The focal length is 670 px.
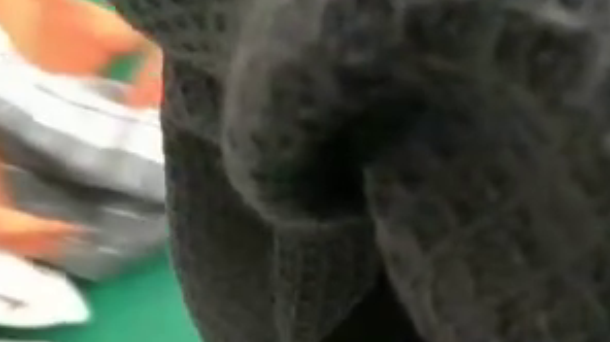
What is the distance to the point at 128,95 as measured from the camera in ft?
1.827

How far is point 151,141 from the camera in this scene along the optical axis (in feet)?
1.617

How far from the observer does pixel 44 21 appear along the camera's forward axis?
0.576 m

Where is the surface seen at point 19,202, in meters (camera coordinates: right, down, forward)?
(-0.187, 0.020, 0.476)

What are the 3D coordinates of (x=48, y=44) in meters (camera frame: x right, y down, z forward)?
(-0.206, -0.104, 0.570)

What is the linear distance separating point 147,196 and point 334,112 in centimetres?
43.5

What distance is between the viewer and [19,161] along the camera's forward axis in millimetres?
482

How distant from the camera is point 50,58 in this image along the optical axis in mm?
568

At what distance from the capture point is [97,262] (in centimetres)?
48.5

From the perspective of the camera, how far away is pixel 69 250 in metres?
0.468

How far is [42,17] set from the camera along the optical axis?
0.576m

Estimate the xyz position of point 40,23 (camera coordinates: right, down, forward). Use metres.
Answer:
(-0.214, -0.122, 0.573)

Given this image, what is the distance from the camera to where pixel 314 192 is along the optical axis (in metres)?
0.071
